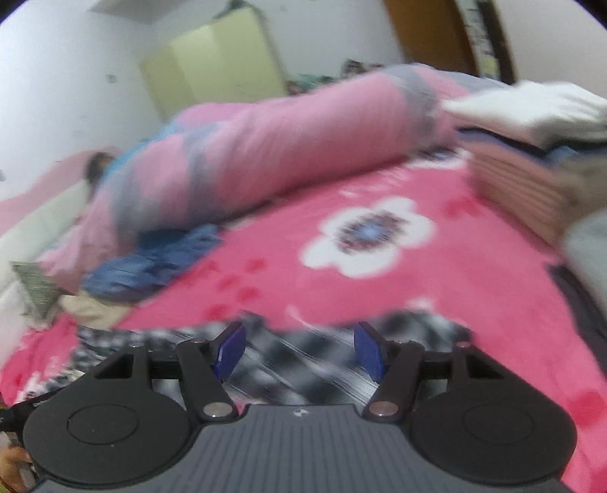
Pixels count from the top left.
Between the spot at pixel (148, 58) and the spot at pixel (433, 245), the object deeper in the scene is the spot at pixel (148, 58).
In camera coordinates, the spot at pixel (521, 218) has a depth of 38 cm.
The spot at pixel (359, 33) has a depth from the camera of 175 cm.
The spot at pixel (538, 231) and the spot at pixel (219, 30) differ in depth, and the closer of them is the spot at pixel (538, 231).
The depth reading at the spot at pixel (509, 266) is 32 cm.
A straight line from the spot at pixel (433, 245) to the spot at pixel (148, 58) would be 254 cm long.
